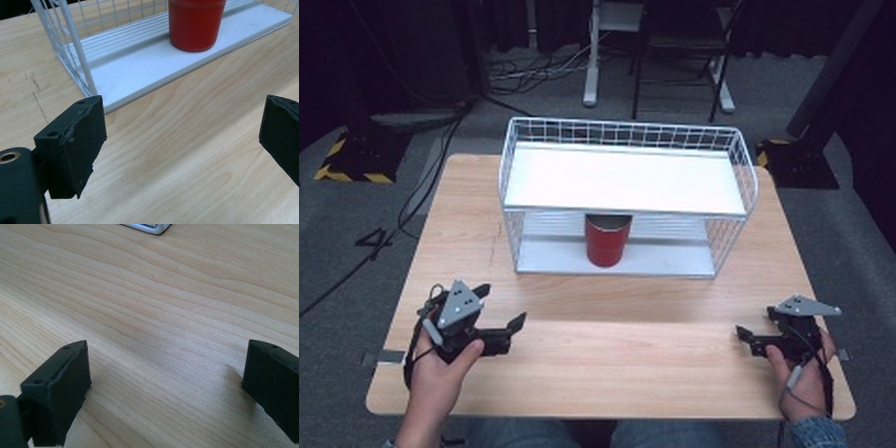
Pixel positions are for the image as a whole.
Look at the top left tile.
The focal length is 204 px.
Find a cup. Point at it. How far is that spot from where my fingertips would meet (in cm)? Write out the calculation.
Where the fingertips would meet: pixel (187, 115), depth: about 11.2 cm
Cup: pixel (195, 23), depth: about 27.8 cm
Ahead = object depth - fingertip depth = 27.8 - 11.2 = 16.6 cm
Right of the fingertips: about 2.7 cm
Down from the fingertips: about -12.4 cm
Total distance = sqrt(ahead^2 + right^2 + down^2) = sqrt(16.6^2 + 2.7^2 + (-12.4)^2) = 20.9 cm
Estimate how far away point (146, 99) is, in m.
0.259
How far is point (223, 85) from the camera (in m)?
0.278
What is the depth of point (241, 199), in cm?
18.1
